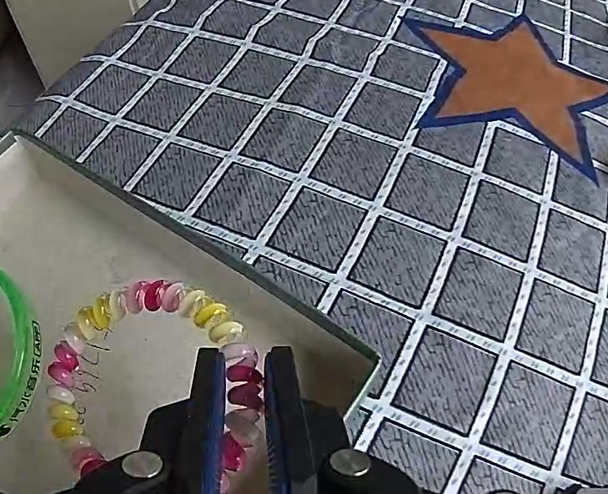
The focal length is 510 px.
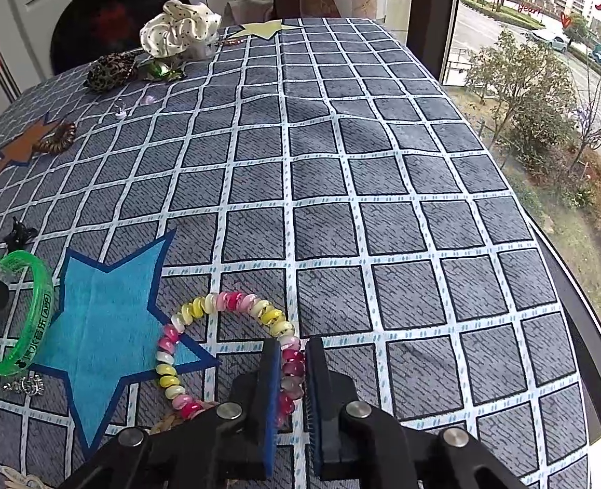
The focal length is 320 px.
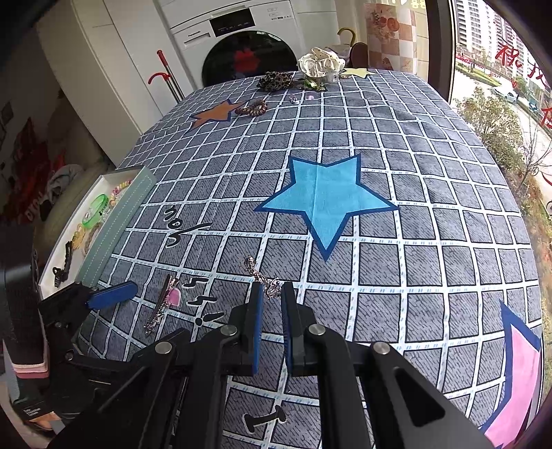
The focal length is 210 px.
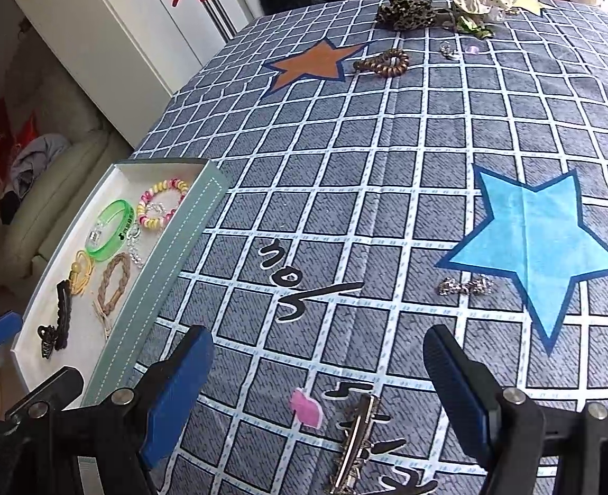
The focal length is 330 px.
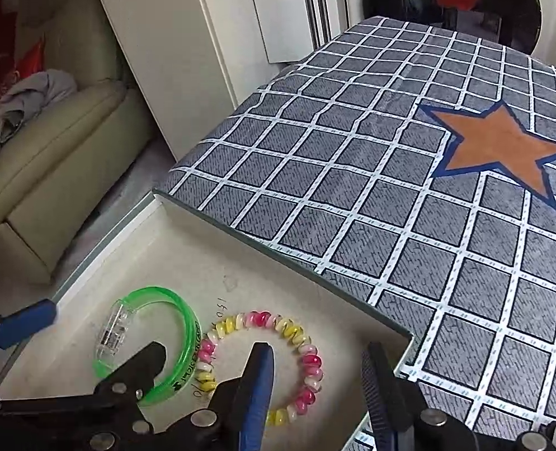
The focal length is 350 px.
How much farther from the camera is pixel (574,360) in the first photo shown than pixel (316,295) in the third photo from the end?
4.8 centimetres
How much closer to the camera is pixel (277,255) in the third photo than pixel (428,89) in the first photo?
10.5 centimetres
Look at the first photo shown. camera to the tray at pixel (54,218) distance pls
About 23.3 centimetres
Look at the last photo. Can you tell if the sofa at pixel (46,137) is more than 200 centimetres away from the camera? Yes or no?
No
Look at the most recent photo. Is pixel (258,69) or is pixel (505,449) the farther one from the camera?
Pixel (258,69)
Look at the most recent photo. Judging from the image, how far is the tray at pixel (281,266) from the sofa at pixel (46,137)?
About 85.0 centimetres
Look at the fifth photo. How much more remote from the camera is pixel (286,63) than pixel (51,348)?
About 85.6 centimetres
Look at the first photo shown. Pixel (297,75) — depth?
About 29.0 centimetres
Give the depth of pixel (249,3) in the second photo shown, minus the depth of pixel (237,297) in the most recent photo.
45.9 centimetres
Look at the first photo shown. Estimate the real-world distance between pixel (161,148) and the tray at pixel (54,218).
About 6.8 centimetres
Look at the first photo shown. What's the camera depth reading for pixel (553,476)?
About 17.2 centimetres
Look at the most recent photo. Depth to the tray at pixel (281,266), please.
About 18.7 centimetres
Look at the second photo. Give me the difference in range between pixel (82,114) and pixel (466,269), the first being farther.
About 13.2 centimetres
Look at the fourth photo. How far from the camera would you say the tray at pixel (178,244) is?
About 25.1 centimetres
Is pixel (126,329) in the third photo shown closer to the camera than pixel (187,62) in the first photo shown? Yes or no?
Yes
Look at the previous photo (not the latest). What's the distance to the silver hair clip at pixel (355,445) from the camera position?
About 14.5 centimetres
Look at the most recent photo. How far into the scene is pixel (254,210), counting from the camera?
About 26.0 centimetres
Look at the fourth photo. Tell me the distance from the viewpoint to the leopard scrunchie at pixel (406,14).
About 31.5 centimetres
